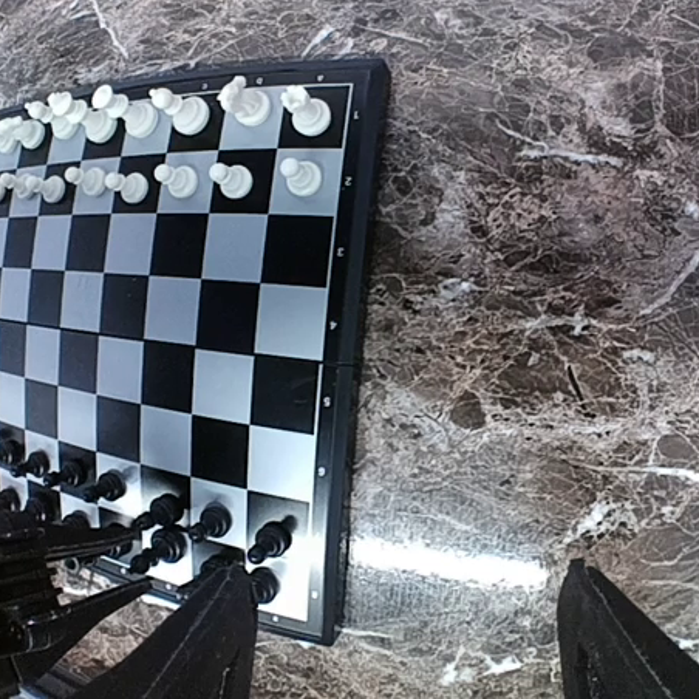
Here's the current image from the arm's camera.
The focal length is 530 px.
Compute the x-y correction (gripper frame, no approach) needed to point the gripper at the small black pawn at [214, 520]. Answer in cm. 9.1 to the left; 9.4 down
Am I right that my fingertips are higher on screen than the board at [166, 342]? No
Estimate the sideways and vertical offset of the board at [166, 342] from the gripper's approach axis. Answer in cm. 11.7 to the left; 2.2 down
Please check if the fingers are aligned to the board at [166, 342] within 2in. No
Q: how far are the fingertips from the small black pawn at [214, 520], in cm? 16.8
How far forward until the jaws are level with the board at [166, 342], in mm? 152
